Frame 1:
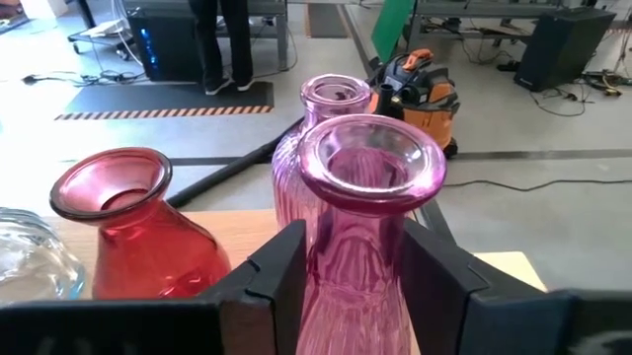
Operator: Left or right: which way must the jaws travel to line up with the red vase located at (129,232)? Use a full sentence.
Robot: To grasp the red vase located at (129,232), the jaws have to slide left.
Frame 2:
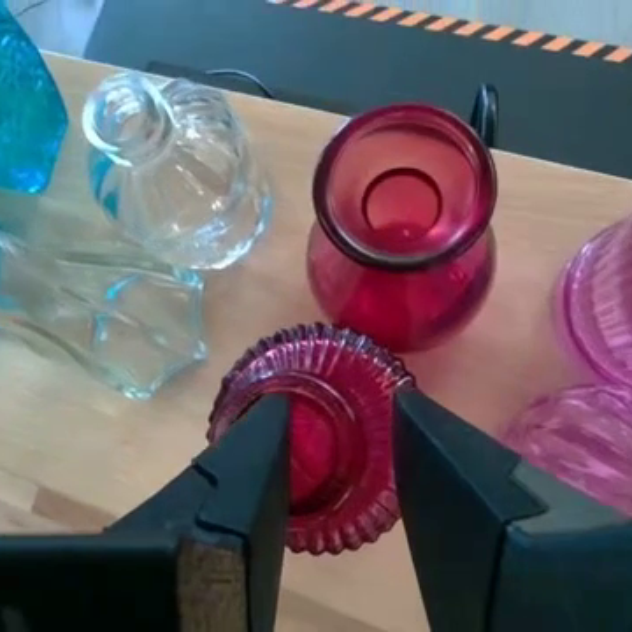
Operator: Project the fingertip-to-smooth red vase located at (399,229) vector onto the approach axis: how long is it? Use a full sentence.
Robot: Projected onto the approach axis, the distance from the fingertips to the smooth red vase located at (399,229) comes to 0.048 m.
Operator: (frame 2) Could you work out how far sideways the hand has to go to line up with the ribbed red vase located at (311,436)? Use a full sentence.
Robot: The horizontal offset in the image from the tool tip to the ribbed red vase located at (311,436) is 0.006 m to the left.
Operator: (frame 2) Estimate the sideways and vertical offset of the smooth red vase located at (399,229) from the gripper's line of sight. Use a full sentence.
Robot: To center the smooth red vase located at (399,229) on the tool axis, the gripper moves 0.018 m to the right and 0.025 m up.
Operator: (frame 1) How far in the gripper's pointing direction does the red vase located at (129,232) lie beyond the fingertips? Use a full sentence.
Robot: Projected onto the approach axis, the distance from the fingertips to the red vase located at (129,232) comes to 0.020 m.
